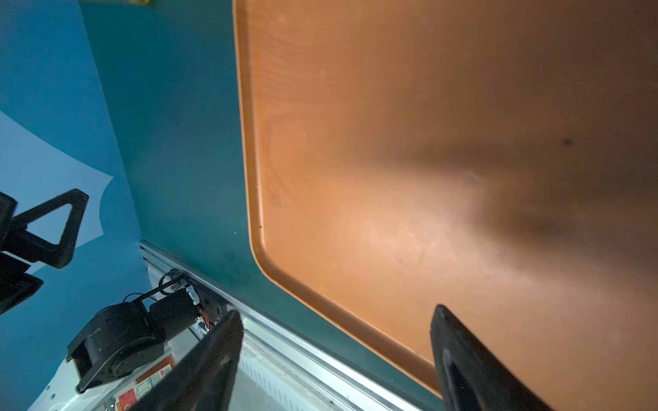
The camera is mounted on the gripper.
The alignment correction needed for the orange tray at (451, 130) in the gripper's own frame is 0.067 m to the right and 0.057 m up.
Along the tool axis, the orange tray sits beyond the tool tip by 0.064 m.
